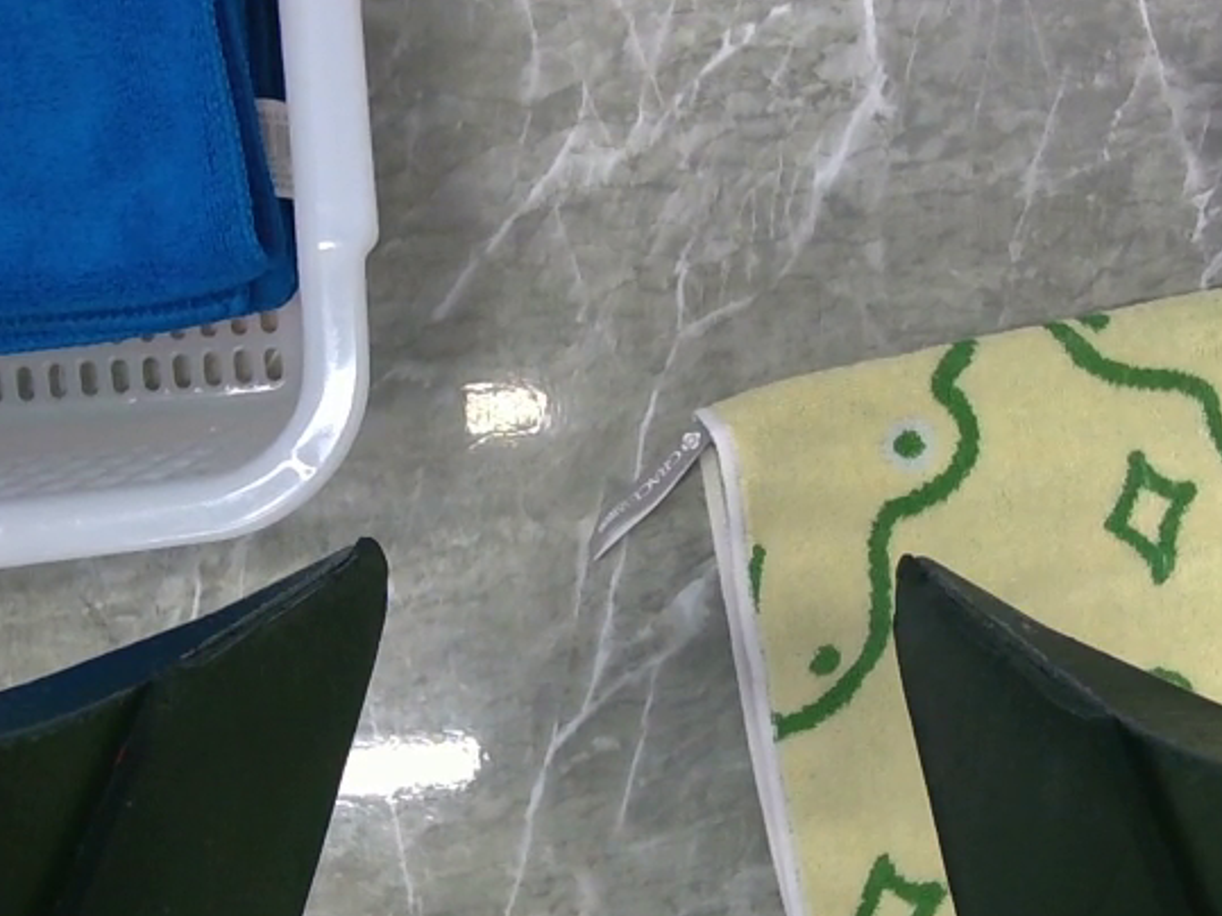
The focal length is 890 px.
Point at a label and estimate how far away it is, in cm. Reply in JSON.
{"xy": [658, 481], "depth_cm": 30.8}
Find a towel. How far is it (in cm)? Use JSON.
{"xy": [1136, 472], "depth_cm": 32.3}
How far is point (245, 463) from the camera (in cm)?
19.3
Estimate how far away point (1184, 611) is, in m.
0.323
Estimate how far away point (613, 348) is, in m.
0.308
